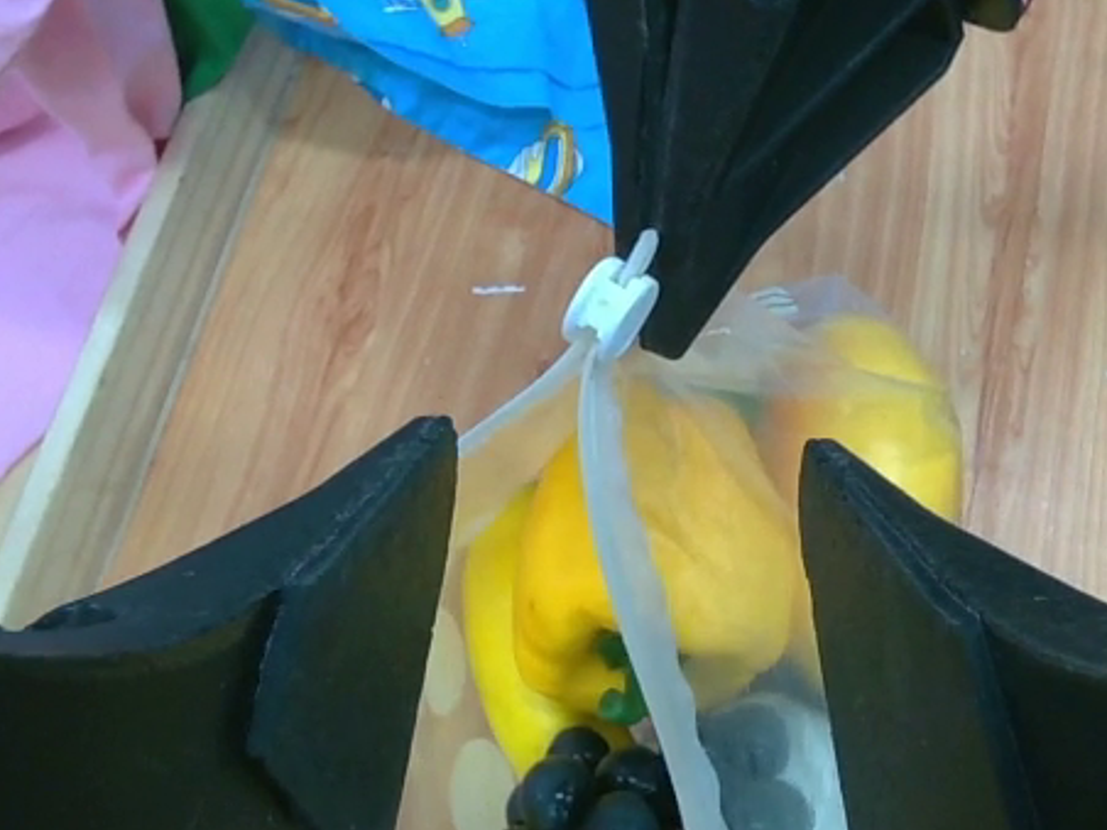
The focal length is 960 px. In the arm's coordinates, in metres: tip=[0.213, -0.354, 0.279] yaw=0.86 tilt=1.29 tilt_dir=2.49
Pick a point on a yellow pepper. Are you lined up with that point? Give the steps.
Yellow pepper: pixel (706, 503)
Going straight down, the gripper lands at: (700, 554)
Offset right in the image ≈ 0.002 m
Offset up in the image ≈ 0.013 m
Image right, in the arm's axes = (cos(yaw), sin(yaw)) = (cos(0.86), sin(0.86)) = (0.652, 0.758)
Image up, in the arm's axes = (-sin(yaw), cos(yaw)) = (-0.758, 0.652)
Move = offset right × image right + offset up × image up = 0.002 × (0.652, 0.758) + 0.013 × (-0.758, 0.652) = (-0.009, 0.010) m
New position = tip + move = (0.213, -0.354) + (-0.009, 0.010) = (0.204, -0.344) m
Length of the move = √((-0.009)² + 0.010²) = 0.013 m
Lined up (within 0.02 m)? 0.013 < 0.02, so yes
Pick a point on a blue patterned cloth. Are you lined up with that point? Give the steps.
Blue patterned cloth: pixel (451, 13)
Going straight down, the gripper lands at: (700, 554)
Offset right in the image ≈ -0.137 m
Offset up in the image ≈ 0.288 m
Image right, in the arm's axes = (cos(yaw), sin(yaw)) = (cos(0.86), sin(0.86)) = (0.652, 0.758)
Image up, in the arm's axes = (-sin(yaw), cos(yaw)) = (-0.758, 0.652)
Move = offset right × image right + offset up × image up = -0.137 × (0.652, 0.758) + 0.288 × (-0.758, 0.652) = (-0.308, 0.084) m
New position = tip + move = (0.213, -0.354) + (-0.308, 0.084) = (-0.095, -0.270) m
Length of the move = √((-0.308)² + 0.084²) = 0.319 m
Lined up (within 0.02 m)? 0.319 ≥ 0.02, so no
